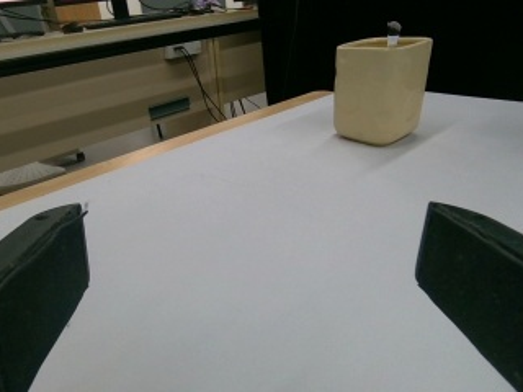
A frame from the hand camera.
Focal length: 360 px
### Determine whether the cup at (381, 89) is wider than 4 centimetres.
yes

